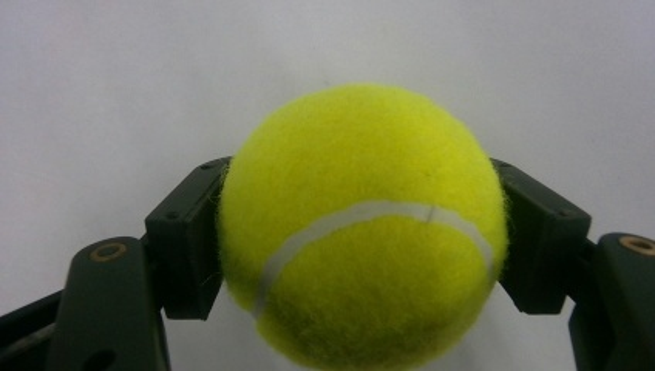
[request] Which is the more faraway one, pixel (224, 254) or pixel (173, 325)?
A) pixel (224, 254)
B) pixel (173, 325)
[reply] B
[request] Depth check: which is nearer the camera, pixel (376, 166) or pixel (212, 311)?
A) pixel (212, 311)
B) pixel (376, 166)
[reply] B
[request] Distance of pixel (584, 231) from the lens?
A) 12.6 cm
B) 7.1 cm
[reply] B
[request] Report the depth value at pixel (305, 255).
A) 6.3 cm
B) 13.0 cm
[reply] A
